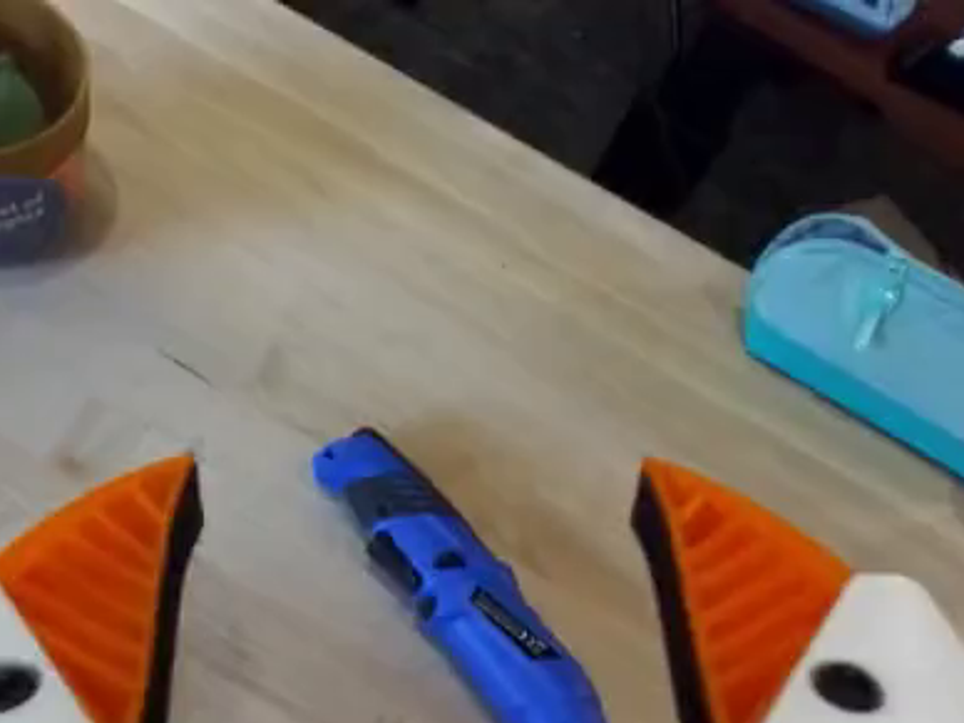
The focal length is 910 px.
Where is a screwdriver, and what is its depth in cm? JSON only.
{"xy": [463, 604], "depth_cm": 42.9}
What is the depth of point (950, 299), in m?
0.557
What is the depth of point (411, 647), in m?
0.457
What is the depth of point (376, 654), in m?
0.450
